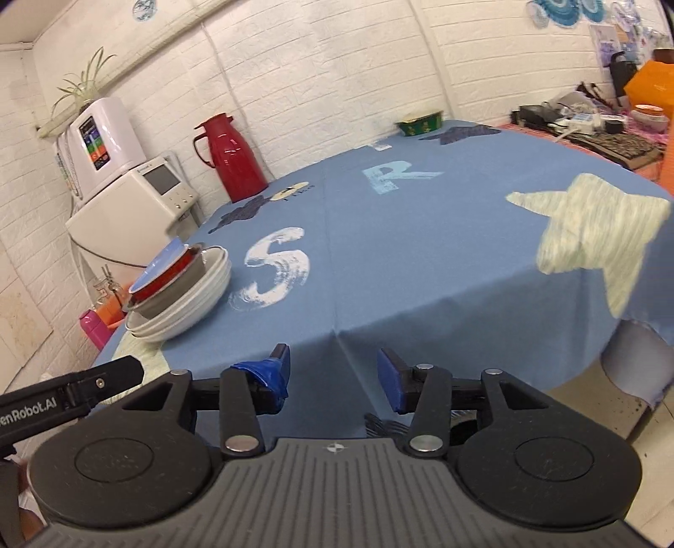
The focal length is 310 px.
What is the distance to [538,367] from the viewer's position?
10.16 inches

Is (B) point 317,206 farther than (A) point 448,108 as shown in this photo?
No

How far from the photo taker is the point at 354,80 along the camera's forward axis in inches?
35.02

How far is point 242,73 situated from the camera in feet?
2.809

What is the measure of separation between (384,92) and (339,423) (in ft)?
3.243

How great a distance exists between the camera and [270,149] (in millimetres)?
997

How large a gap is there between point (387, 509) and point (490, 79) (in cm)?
123.4

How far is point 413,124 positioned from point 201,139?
69.0cm

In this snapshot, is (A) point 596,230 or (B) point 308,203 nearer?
(A) point 596,230

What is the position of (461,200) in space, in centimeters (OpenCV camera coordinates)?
(16.0, -9.5, 37.5)

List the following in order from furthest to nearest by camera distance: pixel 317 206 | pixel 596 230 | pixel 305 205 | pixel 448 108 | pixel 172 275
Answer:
pixel 448 108 > pixel 305 205 > pixel 317 206 > pixel 172 275 > pixel 596 230

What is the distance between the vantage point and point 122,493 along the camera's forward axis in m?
0.034

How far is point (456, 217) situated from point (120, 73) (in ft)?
4.018

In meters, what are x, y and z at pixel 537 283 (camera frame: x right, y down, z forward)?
(0.173, 0.007, 0.232)

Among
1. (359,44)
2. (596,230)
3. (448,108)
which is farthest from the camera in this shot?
(448,108)

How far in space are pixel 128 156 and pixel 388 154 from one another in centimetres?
80.2

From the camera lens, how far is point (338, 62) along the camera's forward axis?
0.856 meters

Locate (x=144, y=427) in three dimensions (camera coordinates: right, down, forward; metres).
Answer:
(-0.043, 0.034, 0.054)

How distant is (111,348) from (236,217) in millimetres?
461

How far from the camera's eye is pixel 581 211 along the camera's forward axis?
0.256m

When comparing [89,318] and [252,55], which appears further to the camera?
[252,55]

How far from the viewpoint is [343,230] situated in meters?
0.432

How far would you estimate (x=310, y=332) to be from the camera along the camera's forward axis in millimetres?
273
